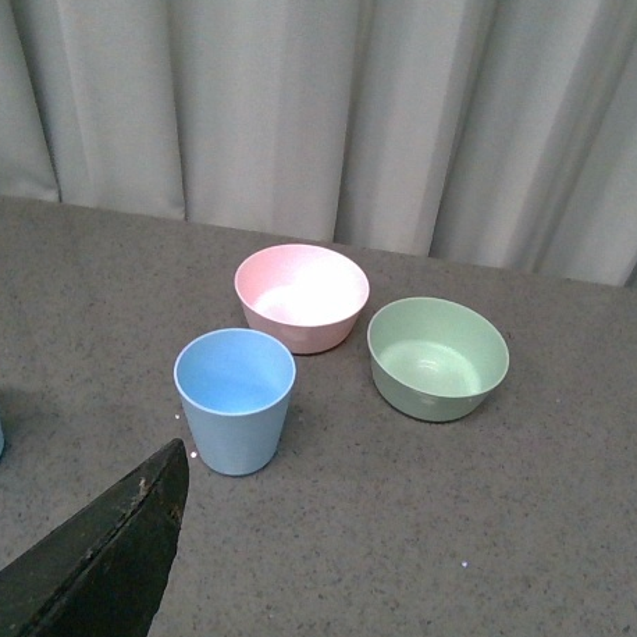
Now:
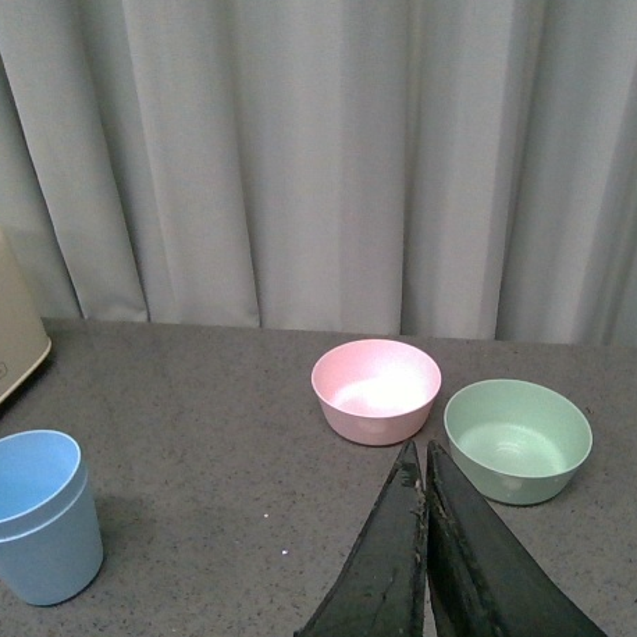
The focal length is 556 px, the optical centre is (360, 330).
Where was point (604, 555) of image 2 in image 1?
[504, 472]
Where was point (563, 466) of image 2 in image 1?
[478, 388]
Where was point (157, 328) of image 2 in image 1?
[69, 211]
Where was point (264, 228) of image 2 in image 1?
[195, 111]
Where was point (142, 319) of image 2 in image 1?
[52, 198]
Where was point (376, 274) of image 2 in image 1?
[312, 176]
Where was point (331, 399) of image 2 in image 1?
[254, 304]
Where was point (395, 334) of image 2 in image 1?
[328, 241]
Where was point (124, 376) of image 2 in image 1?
[29, 260]
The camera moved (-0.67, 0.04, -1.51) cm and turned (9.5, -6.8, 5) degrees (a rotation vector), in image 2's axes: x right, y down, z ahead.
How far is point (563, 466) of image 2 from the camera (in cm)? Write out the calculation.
Same point in image 1: (478, 388)
Lens distortion: small
With the camera's turn undone = (478, 388) rotated by (-9.5, 6.8, -5) degrees = (563, 473)
Disparity in y = 473 - 466 = 7 px, too small to triangulate
Estimated depth ≈ 46.0 cm
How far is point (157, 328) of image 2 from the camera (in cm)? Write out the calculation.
Same point in image 1: (69, 211)
Lens distortion: small
With the camera's turn undone = (69, 211) rotated by (-9.5, 6.8, -5) degrees = (148, 330)
Disparity in x = 148 - 157 = -9 px, too small to triangulate
Estimated depth ≈ 67.8 cm
